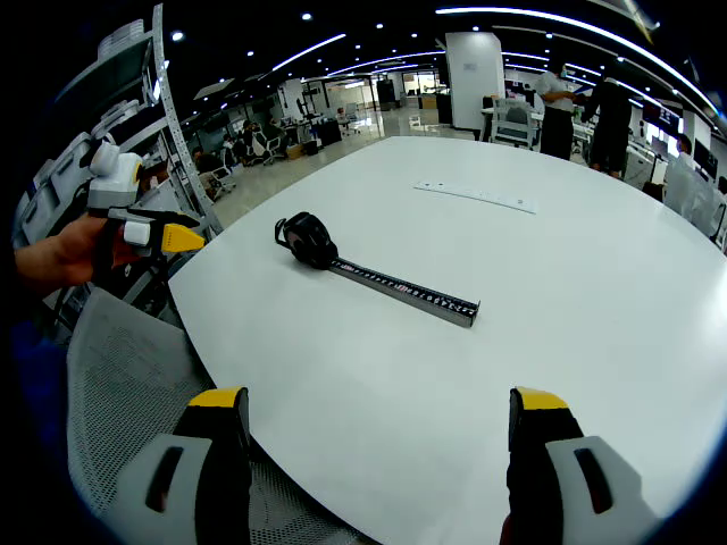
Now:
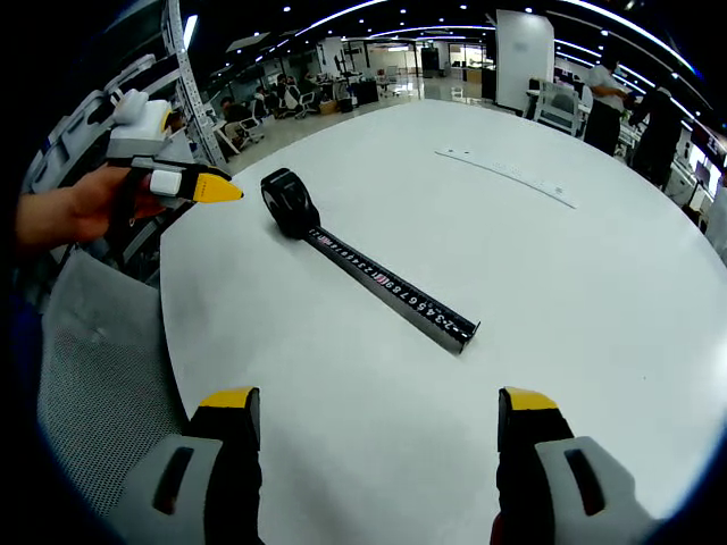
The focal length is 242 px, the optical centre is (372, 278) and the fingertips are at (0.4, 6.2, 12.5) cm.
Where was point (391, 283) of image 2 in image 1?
[410, 289]
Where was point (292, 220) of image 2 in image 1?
[314, 255]
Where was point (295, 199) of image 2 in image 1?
[320, 236]
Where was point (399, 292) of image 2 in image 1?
[417, 294]
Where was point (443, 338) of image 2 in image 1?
[455, 318]
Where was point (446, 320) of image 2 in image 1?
[456, 306]
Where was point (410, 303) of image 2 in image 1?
[428, 300]
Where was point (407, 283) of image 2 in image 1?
[421, 287]
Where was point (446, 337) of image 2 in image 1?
[458, 317]
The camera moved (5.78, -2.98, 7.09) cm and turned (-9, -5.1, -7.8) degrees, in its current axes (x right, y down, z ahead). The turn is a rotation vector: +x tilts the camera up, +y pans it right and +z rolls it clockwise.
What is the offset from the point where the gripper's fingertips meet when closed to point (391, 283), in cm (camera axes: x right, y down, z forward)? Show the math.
Match in image 1: (410, 289)
Lens distortion: small
With the camera's turn undone = (410, 289) rotated by (9, 5.1, 7.8) degrees = (433, 257)
Shift in x = 433 − 391 = 42 px
Pixels from centre = 433 − 372 = 61 px
Depth = (focal length × move right − pixels from centre × move ahead) / shift = (242 × 5.78 − 61 × 7.09) / 42 = (1398.76 − 432.49) / 42 = 966.27 / 42 = 23.0 cm
Right of the camera = (x − centre x) × depth / focal length = (391 − 372) × 23.0 / 242 = 1.8 cm
Down from the camera = (y − centre y) × depth / focal length = (283 − 278) × 23.0 / 242 = 0.5 cm
From the fingertips = (right, down, depth) − fingertips = (1.8, 0.5, 23.0) − (0.4, 6.2, 12.5) = (1.4, -5.7, 10.5) cm
Would the fingertips close on that exact spot? no
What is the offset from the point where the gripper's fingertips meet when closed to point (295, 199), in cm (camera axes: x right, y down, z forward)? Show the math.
Match in image 1: (320, 236)
Lens distortion: too large to triangulate
Depth by eye ≈ 28.0 cm
Right of the camera ≈ -9.6 cm
Down from the camera ≈ -9.9 cm
From the fingertips = (right, down, depth) − fingertips = (-9.6, -9.9, 28.0) − (0.4, 6.2, 12.5) = (-10.0, -16.1, 15.5) cm
Would the fingertips close on that exact spot? no
